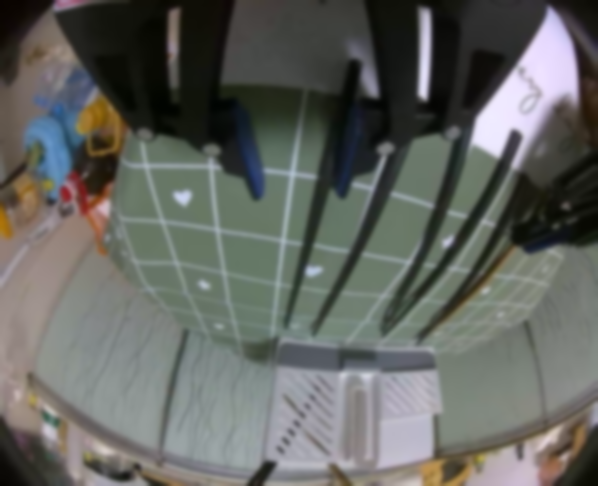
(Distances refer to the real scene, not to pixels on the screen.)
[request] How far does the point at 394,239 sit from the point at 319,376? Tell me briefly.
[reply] Straight line: 0.194 meters.
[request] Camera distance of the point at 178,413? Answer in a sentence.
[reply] It's 0.380 meters away.
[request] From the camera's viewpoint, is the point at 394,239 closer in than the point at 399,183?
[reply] No
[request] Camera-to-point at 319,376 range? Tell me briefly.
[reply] About 0.248 meters.
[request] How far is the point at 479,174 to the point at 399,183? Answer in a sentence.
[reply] They're about 0.058 meters apart.
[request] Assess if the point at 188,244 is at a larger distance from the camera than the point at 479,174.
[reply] Yes
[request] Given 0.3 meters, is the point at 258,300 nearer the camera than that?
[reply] Yes
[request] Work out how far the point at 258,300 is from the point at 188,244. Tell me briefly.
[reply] ~0.087 meters
